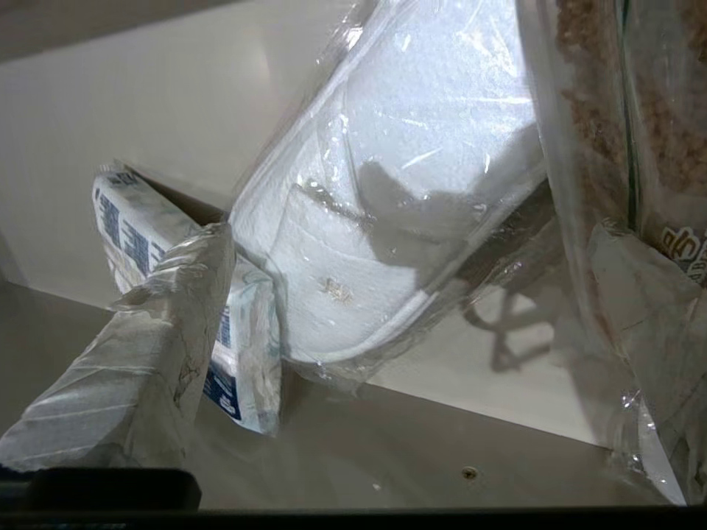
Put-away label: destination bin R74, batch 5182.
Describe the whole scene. Several packaged items lean against the back of a pale shelf or bin. There is a white item in clear wrap, a smaller white and blue packet, and a clear bag with brown contents. Wrapped gripper fingers reach in from the sides.
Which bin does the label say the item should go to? The item should go to bin R74.
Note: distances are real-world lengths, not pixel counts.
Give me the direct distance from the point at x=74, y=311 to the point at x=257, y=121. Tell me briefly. roughly 37.4 centimeters
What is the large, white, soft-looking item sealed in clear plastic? It looks like a pair of white slippers.
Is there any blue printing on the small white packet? Yes, there is.
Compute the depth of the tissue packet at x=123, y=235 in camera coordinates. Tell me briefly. Close to 31.7 centimeters.
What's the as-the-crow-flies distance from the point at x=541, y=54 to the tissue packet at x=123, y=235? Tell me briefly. 29.0 centimeters or so.
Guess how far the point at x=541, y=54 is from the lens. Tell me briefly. Approximately 10.2 centimeters.
